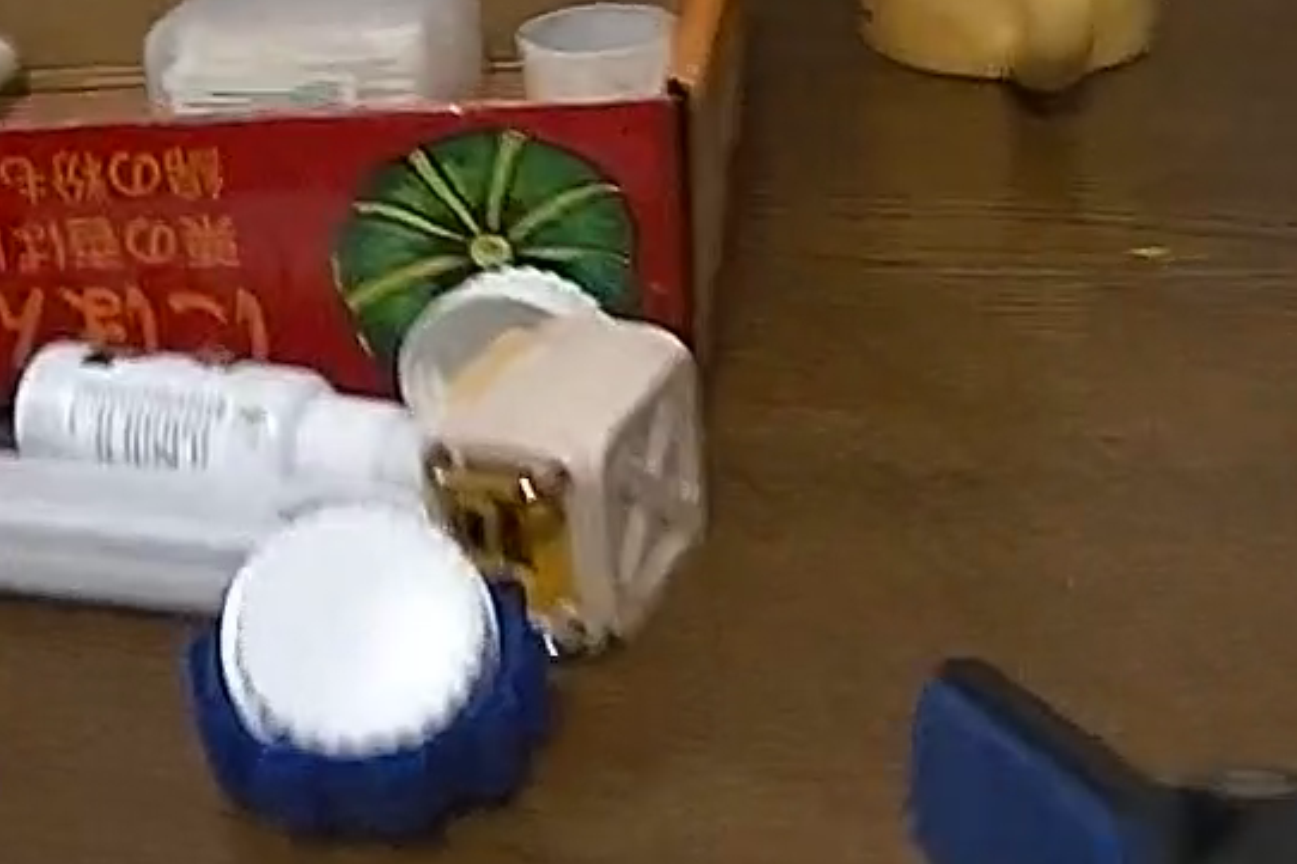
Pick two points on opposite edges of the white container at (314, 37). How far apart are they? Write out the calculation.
Actual size ≈ 9.7 cm
Edges: (141, 50), (480, 29)
Apparent size = √((480 − 141)² + (50 − 29)²) = 340 px
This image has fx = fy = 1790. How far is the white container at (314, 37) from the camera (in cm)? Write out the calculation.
Depth = focal length × actual size ÷ apparent size = 1790 × 9.7 ÷ 340 = 51.1 cm
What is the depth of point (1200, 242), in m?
0.395
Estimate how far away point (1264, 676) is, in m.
0.256
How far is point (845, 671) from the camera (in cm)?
27.4
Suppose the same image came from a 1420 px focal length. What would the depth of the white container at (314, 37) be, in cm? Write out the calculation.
Depth = focal length × actual size ÷ apparent size = 1420 × 9.7 ÷ 340 = 40.5 cm
